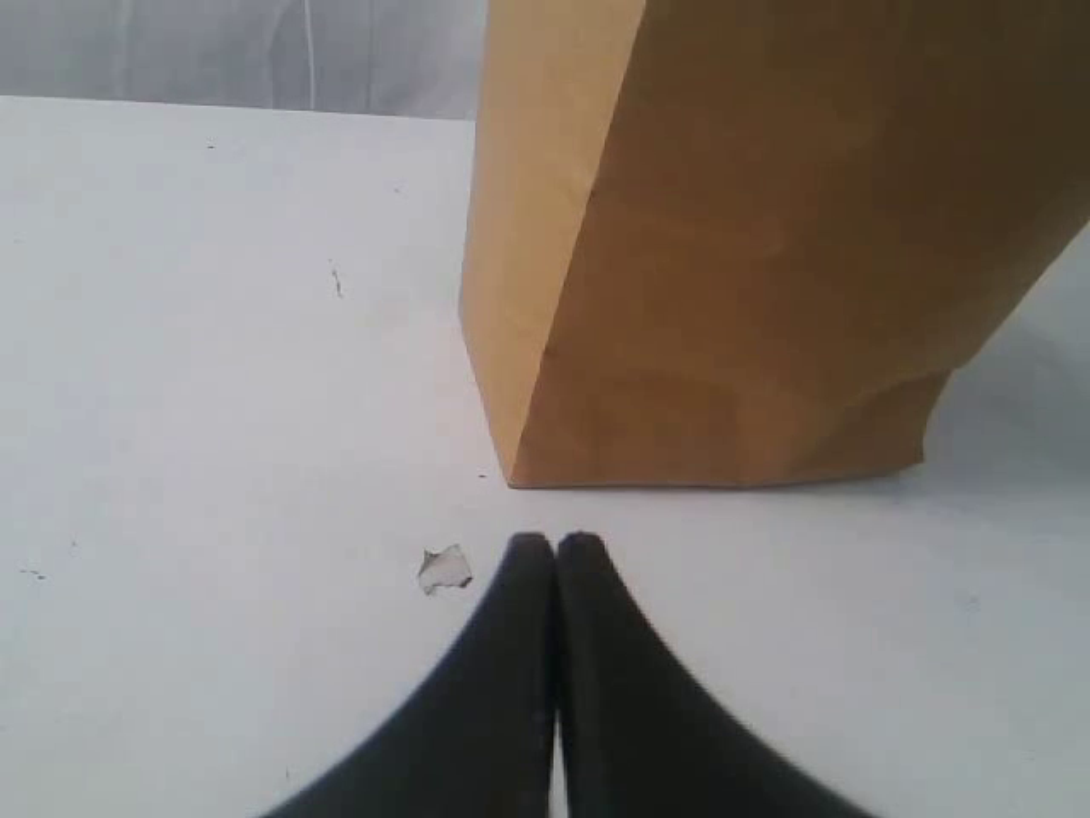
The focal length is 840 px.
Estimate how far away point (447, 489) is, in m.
0.345
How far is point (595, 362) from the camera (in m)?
0.311
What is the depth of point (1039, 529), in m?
0.399
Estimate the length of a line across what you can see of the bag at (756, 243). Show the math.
Real size: about 23.5 cm
Opposite edges: (467, 243), (1070, 243)
Apparent size = 1070 - 467 = 603 px
